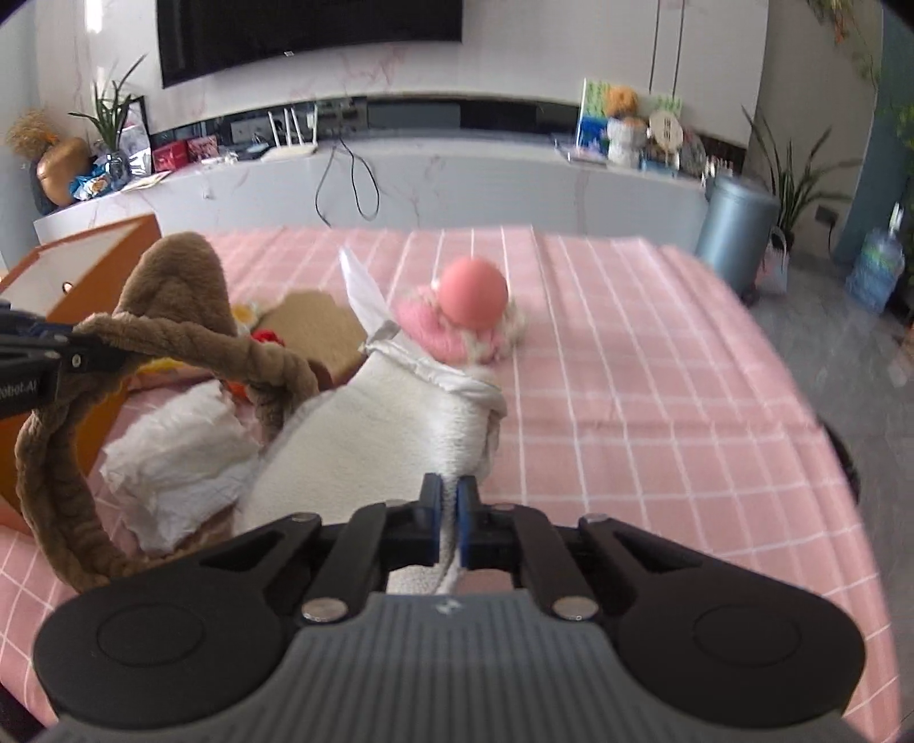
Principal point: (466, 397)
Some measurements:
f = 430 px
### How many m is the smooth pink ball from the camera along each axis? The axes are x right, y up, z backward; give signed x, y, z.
[0.015, 0.066, -0.297]

